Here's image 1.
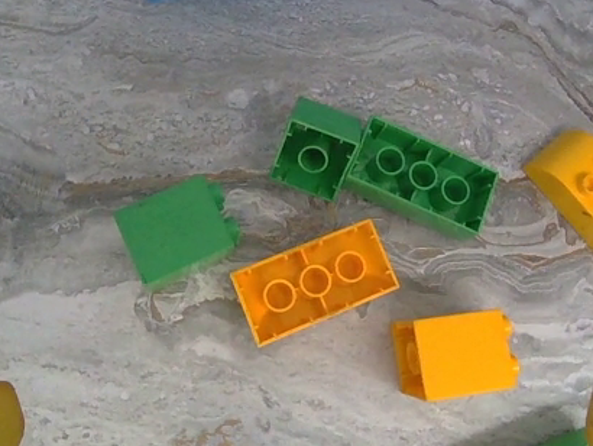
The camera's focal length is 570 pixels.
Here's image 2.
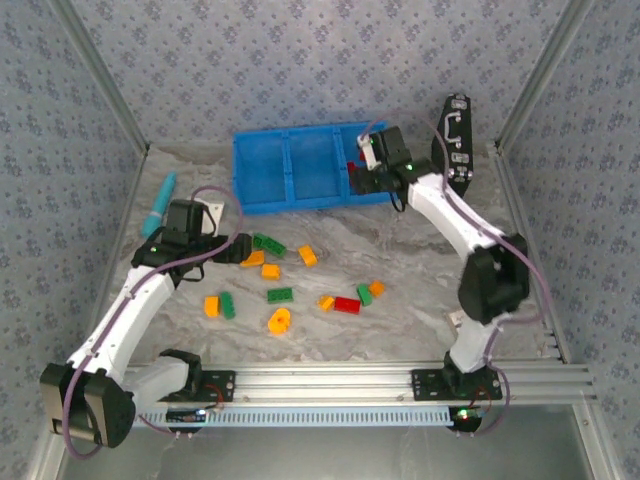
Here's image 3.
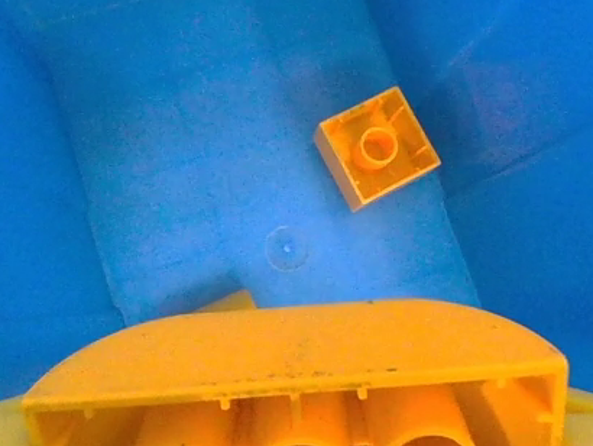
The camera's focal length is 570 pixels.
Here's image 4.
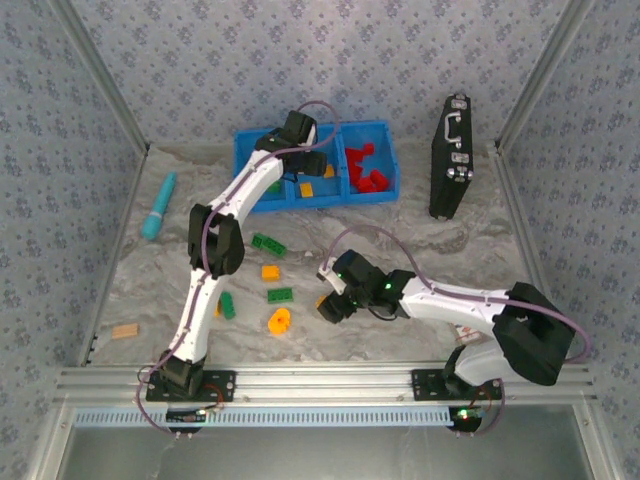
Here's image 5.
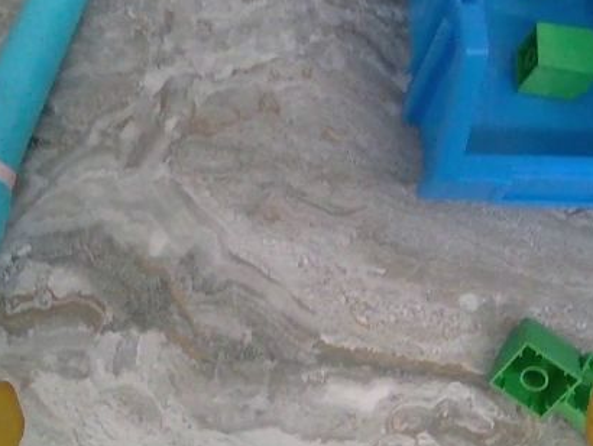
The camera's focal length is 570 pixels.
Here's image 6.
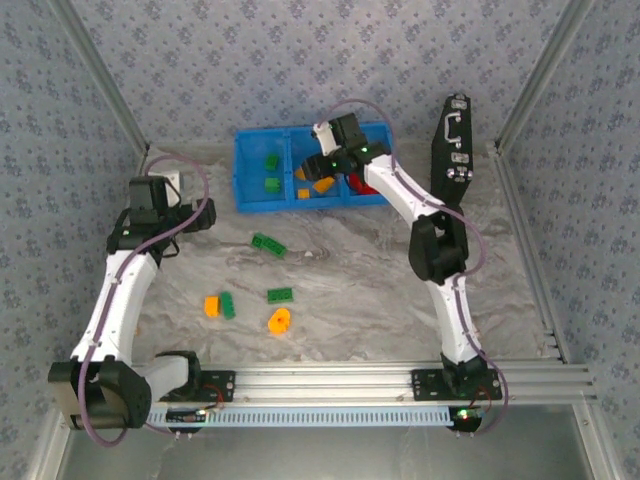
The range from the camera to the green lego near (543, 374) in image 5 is 28.8 centimeters.
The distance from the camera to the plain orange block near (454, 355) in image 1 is 22.8 centimeters.
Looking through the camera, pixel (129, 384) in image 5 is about 29.4 centimeters away.
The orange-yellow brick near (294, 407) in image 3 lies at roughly 7.4 centimeters from the camera.
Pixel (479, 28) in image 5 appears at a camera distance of 24.5 centimeters.
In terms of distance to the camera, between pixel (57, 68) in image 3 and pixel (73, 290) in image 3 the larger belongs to pixel (57, 68) in image 3.
